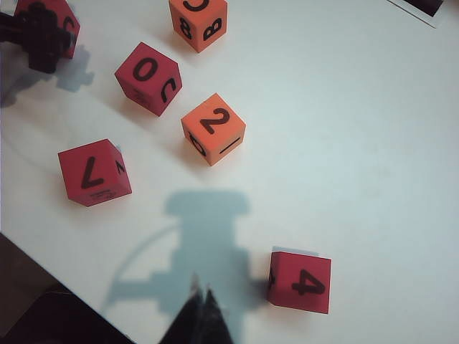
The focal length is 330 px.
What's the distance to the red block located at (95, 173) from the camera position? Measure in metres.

0.328 metres

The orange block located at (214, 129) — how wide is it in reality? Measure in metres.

0.059 metres

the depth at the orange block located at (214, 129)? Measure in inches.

13.7 inches

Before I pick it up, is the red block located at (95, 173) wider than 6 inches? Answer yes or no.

No

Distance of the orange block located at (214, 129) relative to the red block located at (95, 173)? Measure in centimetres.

12.9 centimetres

